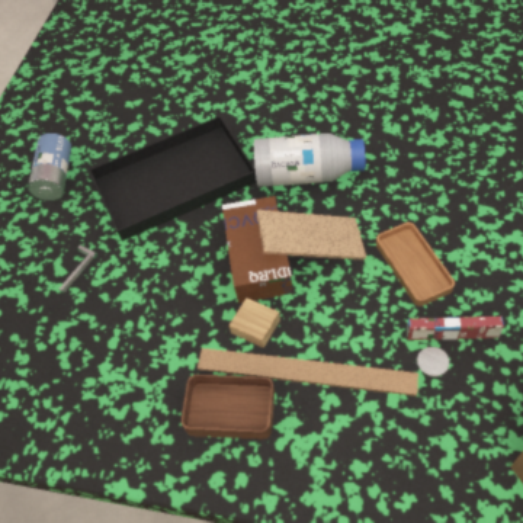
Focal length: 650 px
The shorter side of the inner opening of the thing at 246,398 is 4.1 cm.
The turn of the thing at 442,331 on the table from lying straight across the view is 1 degree.
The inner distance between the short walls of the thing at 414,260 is 7.4 cm.
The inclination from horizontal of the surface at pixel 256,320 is 0 degrees.
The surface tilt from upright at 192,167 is 90 degrees.
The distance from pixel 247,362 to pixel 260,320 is 3.7 cm.
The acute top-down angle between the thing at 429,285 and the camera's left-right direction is 67 degrees.
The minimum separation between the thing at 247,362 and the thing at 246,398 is 0.6 cm.
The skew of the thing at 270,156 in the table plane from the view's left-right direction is 1 degree.
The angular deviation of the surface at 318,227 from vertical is 67 degrees.
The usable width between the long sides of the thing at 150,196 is 8.4 cm.
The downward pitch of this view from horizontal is 57 degrees.
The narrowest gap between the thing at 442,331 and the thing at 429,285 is 2.3 cm.
